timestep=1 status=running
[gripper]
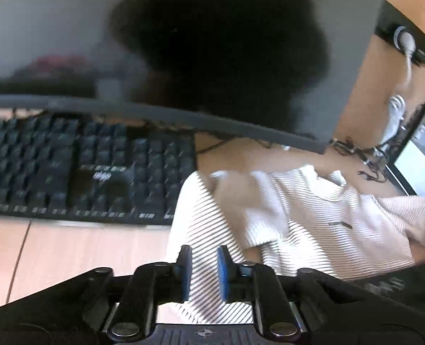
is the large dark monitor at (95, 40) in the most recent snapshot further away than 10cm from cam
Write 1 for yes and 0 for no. 1
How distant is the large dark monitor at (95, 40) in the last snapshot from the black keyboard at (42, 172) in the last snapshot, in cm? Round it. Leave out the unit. 13
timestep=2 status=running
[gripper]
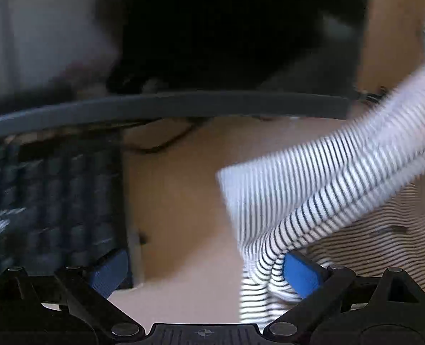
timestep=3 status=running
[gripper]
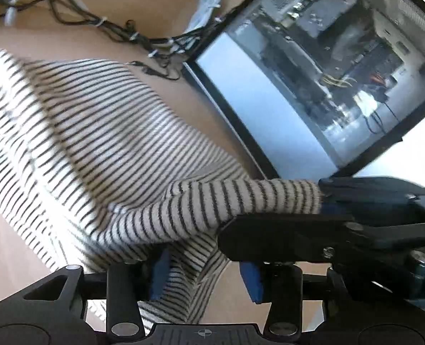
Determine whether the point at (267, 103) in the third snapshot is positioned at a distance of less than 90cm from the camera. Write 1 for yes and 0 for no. 1
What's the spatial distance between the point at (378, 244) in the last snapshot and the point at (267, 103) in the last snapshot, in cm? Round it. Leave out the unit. 39
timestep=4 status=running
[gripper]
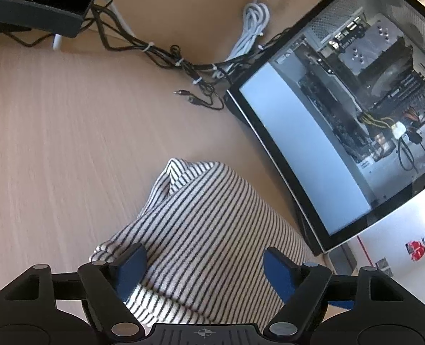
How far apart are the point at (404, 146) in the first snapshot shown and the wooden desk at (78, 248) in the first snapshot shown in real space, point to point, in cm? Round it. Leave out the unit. 72
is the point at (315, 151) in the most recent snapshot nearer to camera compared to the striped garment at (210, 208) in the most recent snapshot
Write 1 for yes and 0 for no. 0
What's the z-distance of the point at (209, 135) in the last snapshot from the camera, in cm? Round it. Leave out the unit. 39
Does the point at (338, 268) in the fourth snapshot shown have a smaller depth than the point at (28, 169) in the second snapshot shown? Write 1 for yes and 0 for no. 0
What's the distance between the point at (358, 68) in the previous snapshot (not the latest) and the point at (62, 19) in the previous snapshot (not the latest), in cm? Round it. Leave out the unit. 44
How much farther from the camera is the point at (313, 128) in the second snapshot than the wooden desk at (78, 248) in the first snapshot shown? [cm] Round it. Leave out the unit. 8
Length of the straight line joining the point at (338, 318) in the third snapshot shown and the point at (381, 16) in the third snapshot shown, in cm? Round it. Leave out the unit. 45
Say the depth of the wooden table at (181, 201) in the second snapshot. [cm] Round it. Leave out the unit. 20
